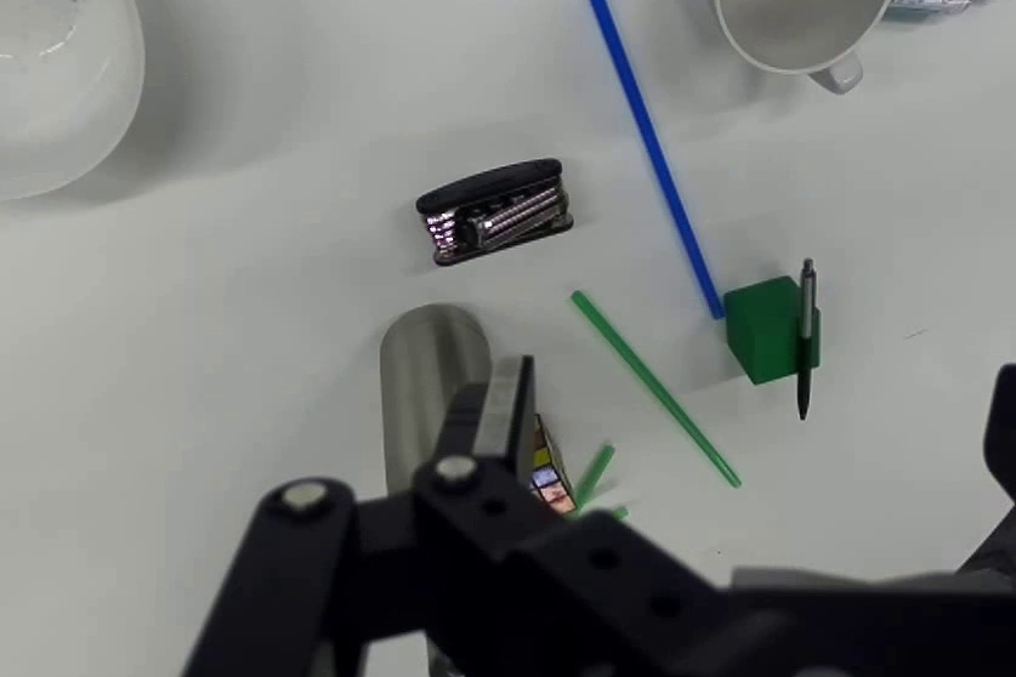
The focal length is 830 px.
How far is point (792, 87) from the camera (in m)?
0.52
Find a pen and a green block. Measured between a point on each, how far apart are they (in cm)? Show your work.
Pen: pixel (811, 277), depth ~ 52.5 cm
Green block: pixel (762, 307), depth ~ 57.1 cm
Offset across the image ~ 2.8 cm
Depth offset = 57.1 - 52.5 = 4.6 cm
Total distance = sqrt(offset across the image**2 + depth offset**2) = sqrt(2.8**2 + 4.6**2) = 5.4 cm
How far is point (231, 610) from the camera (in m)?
0.09
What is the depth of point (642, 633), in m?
0.08
